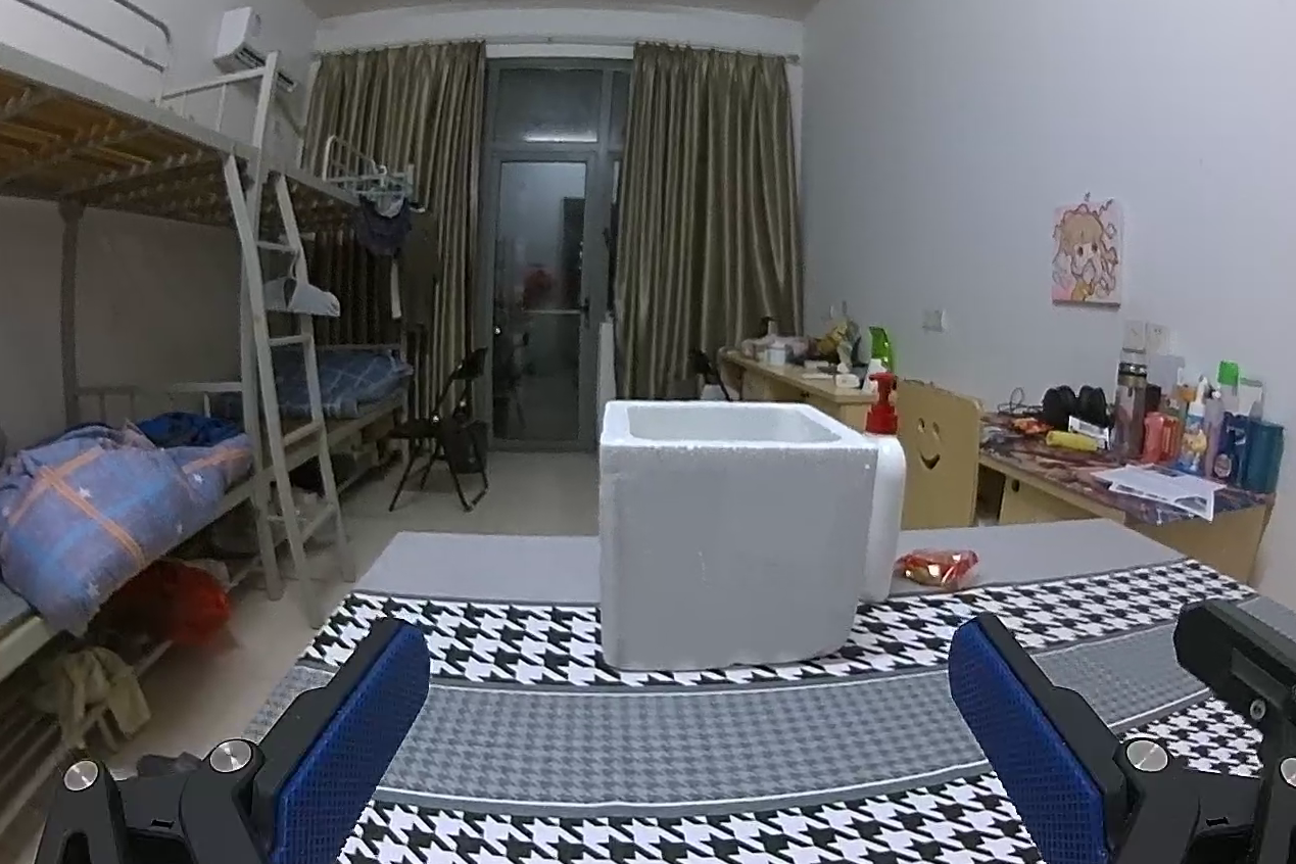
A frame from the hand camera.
Operator: If only the left half of the picture were kept, would the ladder be cropped out?
A. no
B. yes
Robot: A
Operator: Were the ladder exchanged with an item placed at the very middle of the picture, in which direction, left or right, would the item be carried?
A. right
B. left
Robot: B
